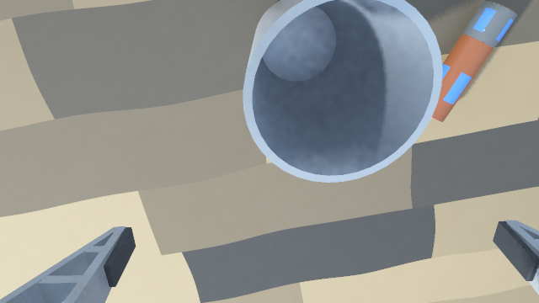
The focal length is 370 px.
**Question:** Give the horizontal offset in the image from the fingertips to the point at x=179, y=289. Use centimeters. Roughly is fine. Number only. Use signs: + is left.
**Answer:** 8

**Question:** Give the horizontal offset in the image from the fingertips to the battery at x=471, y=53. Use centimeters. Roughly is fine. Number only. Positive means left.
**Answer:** -10

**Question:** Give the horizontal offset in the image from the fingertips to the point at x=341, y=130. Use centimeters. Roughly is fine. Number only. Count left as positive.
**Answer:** -2

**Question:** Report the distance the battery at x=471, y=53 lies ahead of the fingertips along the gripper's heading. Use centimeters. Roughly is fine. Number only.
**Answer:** 12

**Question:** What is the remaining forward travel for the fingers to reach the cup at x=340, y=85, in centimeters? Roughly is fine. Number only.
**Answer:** 10

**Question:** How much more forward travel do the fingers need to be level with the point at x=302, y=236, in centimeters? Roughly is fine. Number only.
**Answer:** 13

